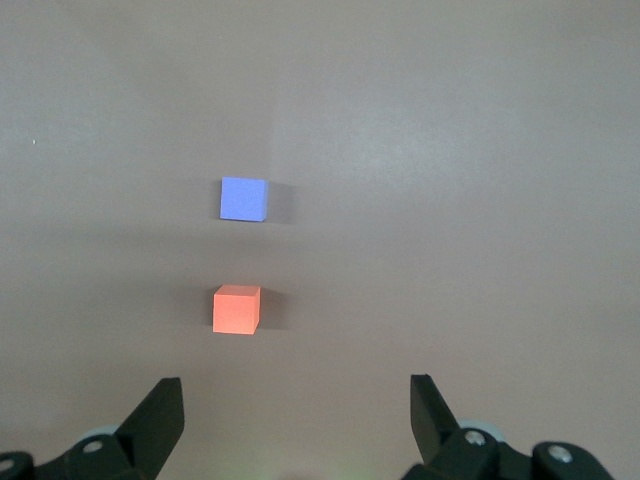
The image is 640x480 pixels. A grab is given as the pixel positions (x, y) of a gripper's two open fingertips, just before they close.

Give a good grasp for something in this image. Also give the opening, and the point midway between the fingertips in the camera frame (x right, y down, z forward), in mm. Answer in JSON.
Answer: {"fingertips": [[211, 305], [265, 312]], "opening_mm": 86, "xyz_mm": [-134, 107, 616]}

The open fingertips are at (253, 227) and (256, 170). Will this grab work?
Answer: Yes

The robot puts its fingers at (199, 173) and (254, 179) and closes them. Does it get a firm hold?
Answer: No

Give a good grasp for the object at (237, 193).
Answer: [[219, 196], [274, 201]]

